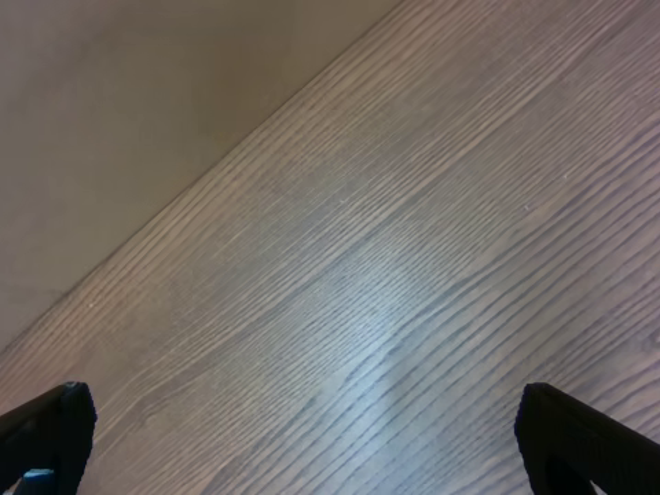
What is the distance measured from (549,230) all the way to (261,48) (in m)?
0.294

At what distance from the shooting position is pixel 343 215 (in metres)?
0.431

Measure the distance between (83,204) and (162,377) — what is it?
0.185 metres

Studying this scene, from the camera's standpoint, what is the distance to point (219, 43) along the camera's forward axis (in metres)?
0.358

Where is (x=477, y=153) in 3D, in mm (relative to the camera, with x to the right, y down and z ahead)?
(133, -86, 414)

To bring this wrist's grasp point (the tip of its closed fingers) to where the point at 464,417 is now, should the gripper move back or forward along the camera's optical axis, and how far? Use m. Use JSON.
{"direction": "forward", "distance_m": 0.275}

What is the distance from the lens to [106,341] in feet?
1.508

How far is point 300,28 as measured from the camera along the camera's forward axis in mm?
404

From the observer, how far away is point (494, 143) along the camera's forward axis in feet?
1.354

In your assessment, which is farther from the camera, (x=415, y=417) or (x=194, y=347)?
(x=194, y=347)

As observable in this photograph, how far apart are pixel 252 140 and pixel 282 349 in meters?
0.220

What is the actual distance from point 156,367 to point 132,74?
10.97 inches

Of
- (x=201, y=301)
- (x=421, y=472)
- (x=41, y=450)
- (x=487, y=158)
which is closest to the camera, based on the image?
(x=41, y=450)

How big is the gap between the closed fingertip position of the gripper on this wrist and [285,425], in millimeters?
332

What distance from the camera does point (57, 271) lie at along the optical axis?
444 mm

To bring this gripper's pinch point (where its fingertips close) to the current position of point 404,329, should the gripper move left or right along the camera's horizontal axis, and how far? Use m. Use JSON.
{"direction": "right", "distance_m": 0.071}

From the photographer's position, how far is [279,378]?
410 mm

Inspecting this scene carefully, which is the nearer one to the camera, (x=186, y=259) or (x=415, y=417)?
(x=415, y=417)

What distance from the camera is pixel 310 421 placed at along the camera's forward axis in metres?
0.395

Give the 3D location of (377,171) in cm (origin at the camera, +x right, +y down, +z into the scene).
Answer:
(4.5, -7.3, 43.2)

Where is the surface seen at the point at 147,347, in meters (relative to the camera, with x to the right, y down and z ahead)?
(-0.188, 0.103, 0.447)

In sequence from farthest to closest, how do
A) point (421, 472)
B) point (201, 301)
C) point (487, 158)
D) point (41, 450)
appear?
point (201, 301) > point (487, 158) > point (421, 472) > point (41, 450)

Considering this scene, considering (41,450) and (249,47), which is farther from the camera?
(249,47)

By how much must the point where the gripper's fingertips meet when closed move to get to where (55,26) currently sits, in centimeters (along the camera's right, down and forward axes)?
(-16.5, -17.3, 17.0)

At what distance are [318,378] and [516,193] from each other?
0.239 meters

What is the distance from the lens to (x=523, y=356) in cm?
37.0

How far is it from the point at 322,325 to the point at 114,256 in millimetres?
250
